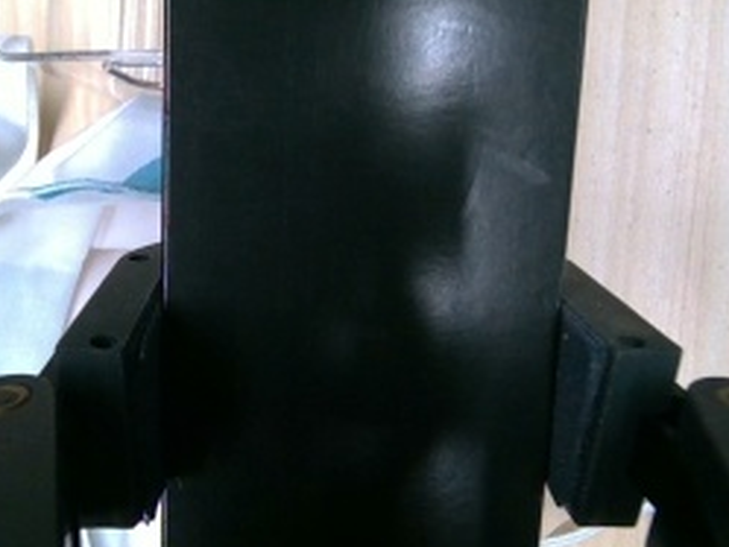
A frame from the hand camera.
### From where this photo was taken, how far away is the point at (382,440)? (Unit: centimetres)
8.4cm

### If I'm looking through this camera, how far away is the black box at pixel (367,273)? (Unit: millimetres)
82mm

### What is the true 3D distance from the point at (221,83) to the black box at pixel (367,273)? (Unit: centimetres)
3.0cm

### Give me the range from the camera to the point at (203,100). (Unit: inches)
3.1in

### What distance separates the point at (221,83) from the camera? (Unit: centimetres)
7.9cm

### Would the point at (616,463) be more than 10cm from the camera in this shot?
no

